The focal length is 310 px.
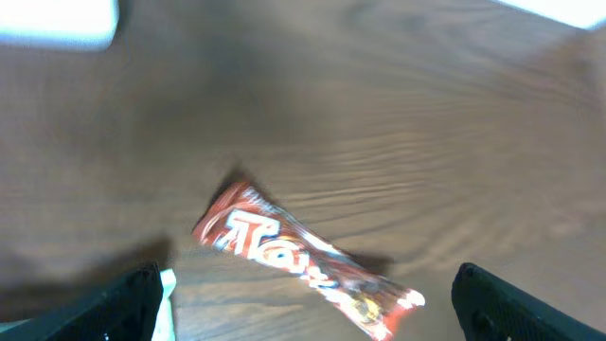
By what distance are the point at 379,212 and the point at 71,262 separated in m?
0.228

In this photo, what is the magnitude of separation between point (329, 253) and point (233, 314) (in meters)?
0.084

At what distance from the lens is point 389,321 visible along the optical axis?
0.239 m

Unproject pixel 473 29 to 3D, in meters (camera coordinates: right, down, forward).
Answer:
(0.219, -0.183, 0.395)

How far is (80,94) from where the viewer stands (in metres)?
0.191

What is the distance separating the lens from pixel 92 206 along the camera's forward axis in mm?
185

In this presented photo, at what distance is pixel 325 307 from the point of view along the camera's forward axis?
24.1 centimetres

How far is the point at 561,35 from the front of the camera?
20.03 inches

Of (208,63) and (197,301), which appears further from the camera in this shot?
(208,63)

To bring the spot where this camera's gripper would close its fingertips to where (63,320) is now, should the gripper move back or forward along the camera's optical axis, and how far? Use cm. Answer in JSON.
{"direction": "back", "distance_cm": 3.3}

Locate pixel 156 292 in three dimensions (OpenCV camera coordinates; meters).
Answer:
(-0.047, 0.039, 0.097)

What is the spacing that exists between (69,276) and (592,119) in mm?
716

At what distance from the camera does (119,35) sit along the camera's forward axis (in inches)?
8.16

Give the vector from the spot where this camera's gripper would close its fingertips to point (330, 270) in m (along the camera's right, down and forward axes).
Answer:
(0.020, 0.040, 0.134)

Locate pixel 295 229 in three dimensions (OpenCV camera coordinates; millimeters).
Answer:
(-7, 46, 240)

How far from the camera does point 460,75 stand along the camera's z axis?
0.366 m

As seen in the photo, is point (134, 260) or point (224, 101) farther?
point (224, 101)

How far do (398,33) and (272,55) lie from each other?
156mm

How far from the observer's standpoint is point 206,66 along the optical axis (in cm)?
23.1

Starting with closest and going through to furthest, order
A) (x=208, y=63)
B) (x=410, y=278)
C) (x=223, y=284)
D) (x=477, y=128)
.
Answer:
1. (x=223, y=284)
2. (x=208, y=63)
3. (x=410, y=278)
4. (x=477, y=128)

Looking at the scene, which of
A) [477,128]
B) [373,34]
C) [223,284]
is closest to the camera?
[223,284]

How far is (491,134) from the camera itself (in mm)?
375

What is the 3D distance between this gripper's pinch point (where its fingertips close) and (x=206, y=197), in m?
0.139

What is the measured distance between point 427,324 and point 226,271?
196mm

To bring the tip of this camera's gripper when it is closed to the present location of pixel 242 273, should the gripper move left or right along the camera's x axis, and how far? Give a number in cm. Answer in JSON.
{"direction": "left", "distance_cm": 4.3}

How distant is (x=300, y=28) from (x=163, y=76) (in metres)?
0.127

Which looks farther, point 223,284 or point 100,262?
point 223,284
